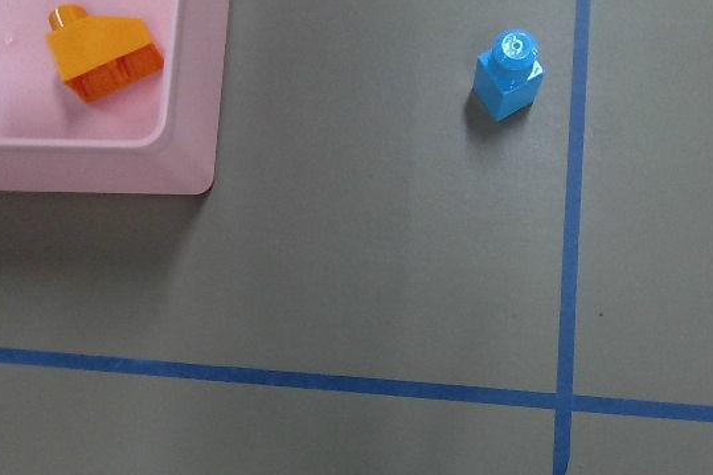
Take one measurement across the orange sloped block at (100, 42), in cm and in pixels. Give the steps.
True span: about 6.1 cm
Edges: (57, 63), (143, 22)
Span in the image = sqrt((143 - 57)^2 + (63 - 22)^2) = 95 px
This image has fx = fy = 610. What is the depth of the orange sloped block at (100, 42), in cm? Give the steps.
Depth = focal length * true span / span in the image = 610 * 6.1 / 95 = 39.2 cm
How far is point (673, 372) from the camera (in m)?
0.382
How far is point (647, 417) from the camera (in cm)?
37.8
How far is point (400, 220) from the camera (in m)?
0.404
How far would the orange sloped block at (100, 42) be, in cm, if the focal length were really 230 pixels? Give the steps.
Depth = focal length * true span / span in the image = 230 * 6.1 / 95 = 14.8 cm
